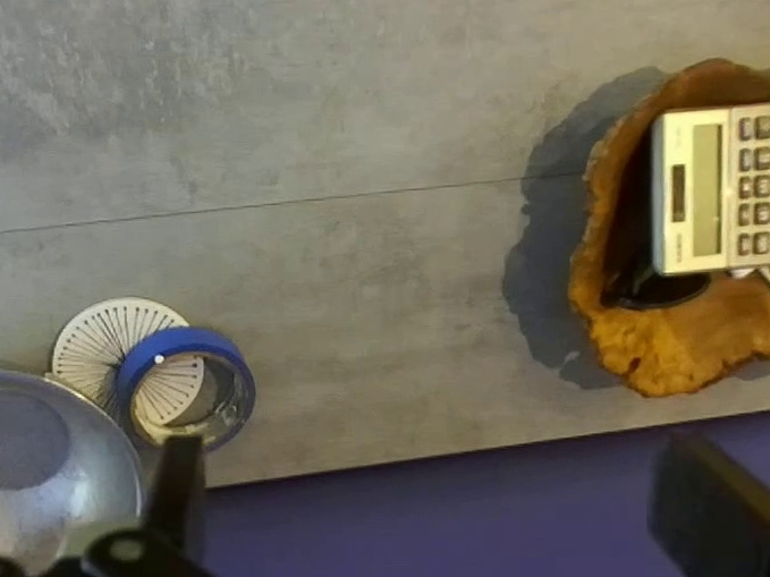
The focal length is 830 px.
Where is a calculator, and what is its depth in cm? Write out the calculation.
Pixel: (756, 161)
Endpoints: (754, 105), (767, 265)
Size in pixels = sqrt((767 - 754)^2 + (265 - 105)^2) = 161 px
True size: about 10.2 cm
Depth = focal length * true size / size in pixels = 830 * 10.2 / 161 = 52.6 cm
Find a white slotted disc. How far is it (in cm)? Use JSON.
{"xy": [111, 325], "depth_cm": 56.7}
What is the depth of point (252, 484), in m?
0.66
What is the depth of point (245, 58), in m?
0.50
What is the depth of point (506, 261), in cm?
59.1
